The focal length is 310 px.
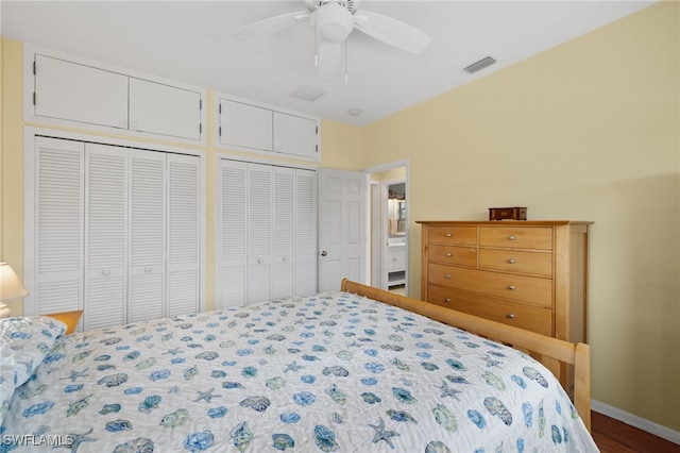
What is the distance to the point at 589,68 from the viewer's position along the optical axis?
227 centimetres

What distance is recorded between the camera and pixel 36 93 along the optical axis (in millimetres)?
2477

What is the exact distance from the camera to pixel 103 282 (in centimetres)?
273

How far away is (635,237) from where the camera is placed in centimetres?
205

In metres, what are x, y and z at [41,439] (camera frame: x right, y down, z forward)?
(-0.81, 0.58, 0.85)

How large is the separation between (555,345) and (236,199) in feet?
9.92

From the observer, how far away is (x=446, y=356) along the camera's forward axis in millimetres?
1363

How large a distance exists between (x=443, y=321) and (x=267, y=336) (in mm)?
1061

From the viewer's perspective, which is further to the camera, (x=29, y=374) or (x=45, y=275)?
(x=45, y=275)

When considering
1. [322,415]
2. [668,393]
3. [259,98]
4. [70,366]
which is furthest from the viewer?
[259,98]

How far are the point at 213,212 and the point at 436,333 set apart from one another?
2.55m

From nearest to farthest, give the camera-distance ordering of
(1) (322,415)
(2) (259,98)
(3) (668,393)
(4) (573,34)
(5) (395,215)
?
(1) (322,415), (3) (668,393), (4) (573,34), (2) (259,98), (5) (395,215)

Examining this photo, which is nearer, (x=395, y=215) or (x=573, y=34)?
(x=573, y=34)

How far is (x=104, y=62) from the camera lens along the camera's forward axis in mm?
2697

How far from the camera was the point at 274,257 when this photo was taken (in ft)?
12.0

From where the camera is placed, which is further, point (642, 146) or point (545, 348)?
point (642, 146)

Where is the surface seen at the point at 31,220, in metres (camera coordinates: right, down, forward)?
(-2.39, -0.05, 2.44)

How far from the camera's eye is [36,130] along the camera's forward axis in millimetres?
2486

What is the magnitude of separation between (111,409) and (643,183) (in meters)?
3.01

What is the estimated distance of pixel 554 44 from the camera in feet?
7.87

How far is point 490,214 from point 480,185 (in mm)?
452

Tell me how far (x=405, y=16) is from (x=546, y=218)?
181cm

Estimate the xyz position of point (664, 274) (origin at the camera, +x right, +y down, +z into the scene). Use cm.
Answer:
(202, 30, 195)
